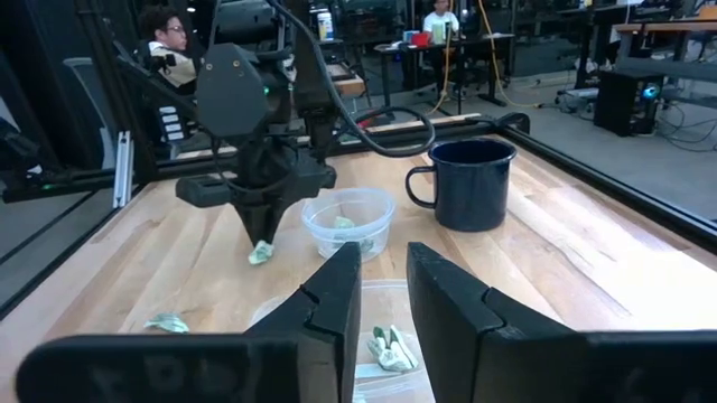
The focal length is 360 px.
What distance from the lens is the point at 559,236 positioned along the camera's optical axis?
408 mm

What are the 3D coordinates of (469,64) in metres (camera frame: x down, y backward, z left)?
(-1.474, -3.894, -1.212)

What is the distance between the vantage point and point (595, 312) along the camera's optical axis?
30.4 centimetres

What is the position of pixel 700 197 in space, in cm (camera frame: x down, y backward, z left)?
(-2.2, -192.6, -183.5)

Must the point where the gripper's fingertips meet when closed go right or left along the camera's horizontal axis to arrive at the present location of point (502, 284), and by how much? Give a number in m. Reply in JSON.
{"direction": "right", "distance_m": 0.129}

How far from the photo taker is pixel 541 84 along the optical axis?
447.3 cm

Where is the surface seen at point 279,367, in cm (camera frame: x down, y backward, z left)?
(1.5, -3.4, 0.7)

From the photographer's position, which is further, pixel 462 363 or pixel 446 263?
pixel 446 263

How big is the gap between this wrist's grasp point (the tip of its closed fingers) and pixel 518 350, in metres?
0.060

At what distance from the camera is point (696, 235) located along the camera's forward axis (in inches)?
14.81

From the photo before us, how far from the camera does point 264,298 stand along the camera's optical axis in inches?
14.57

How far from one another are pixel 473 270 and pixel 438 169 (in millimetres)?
126

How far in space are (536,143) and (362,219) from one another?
39.5 cm

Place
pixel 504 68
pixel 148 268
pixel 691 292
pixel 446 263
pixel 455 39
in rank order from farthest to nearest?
pixel 504 68 > pixel 455 39 > pixel 148 268 > pixel 691 292 > pixel 446 263

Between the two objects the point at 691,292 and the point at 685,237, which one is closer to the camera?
the point at 691,292

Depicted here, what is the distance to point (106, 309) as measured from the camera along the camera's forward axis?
379 mm

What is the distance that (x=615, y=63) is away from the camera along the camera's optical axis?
122.70 inches

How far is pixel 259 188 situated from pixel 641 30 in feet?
12.710

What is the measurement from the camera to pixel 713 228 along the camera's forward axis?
1.215 ft

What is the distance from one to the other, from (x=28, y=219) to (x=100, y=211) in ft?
0.438

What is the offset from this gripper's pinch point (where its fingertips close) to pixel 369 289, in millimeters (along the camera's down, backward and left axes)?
(69, -255, -2)

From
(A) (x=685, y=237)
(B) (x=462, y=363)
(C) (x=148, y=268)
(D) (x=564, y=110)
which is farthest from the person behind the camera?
(D) (x=564, y=110)

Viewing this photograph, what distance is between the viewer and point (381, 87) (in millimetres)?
4054

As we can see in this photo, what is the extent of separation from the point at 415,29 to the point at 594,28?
5.732ft

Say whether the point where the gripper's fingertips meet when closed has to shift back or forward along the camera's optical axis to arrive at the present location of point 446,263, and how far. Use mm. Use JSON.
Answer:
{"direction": "back", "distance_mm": 19}

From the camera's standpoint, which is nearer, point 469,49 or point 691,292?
point 691,292

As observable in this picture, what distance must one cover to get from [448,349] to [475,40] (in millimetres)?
3906
